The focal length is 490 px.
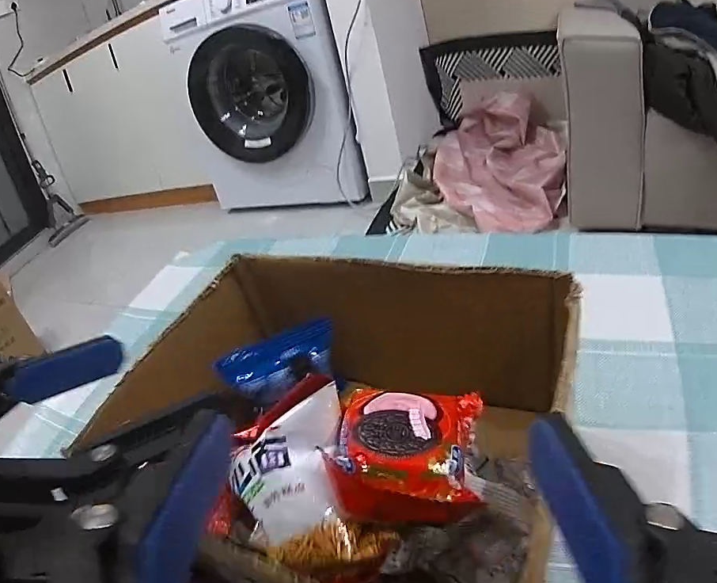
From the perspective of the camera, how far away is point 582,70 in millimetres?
991

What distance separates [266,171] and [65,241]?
1.452 meters

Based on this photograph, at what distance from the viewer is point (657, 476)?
8.70 inches

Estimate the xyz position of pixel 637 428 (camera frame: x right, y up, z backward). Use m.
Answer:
(0.168, -0.083, -0.251)

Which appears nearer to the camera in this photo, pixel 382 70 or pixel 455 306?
pixel 455 306

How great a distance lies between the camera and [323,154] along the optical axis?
1713 mm

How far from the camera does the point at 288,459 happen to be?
7.45 inches

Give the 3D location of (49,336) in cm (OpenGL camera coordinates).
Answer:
(-117.4, -16.5, -156.8)

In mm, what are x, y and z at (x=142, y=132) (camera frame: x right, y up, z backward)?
(-1007, 732, -2007)

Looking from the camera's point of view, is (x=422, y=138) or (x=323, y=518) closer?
(x=323, y=518)

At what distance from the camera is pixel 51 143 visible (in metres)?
2.337

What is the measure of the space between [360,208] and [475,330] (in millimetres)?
1593

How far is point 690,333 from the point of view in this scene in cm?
29.5

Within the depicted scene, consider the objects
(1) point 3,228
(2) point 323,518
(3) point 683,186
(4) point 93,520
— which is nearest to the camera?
(4) point 93,520

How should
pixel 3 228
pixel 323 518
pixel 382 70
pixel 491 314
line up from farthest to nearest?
pixel 3 228 > pixel 382 70 > pixel 491 314 > pixel 323 518

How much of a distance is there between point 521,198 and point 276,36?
97.0cm

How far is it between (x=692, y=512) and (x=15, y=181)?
10.051ft

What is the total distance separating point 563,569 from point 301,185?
176.2cm

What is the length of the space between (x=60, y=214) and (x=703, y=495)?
3.088 metres

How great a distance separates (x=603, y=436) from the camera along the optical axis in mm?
255

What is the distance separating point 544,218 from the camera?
1.445 m

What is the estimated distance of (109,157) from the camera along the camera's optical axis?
219.4 cm

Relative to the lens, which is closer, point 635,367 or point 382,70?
point 635,367
